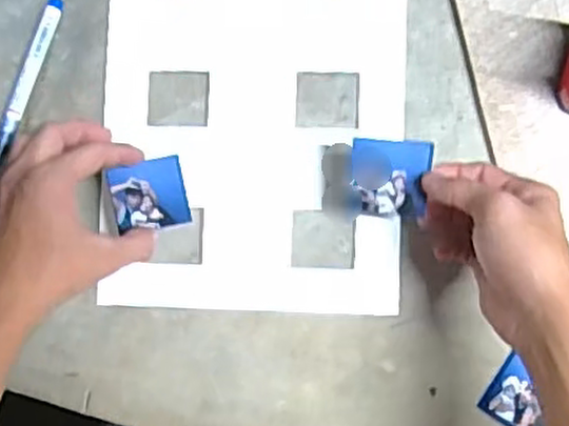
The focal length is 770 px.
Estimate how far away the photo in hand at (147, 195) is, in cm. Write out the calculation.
Opposite edges: (110, 204), (185, 187)
True size ≈ 4.9 cm
Apparent size = √((185 - 110)² + (204 - 187)²) = 77 px
Distance from the camera = focal length · true size / apparent size = 770 · 4.9 / 77 = 49.0 cm
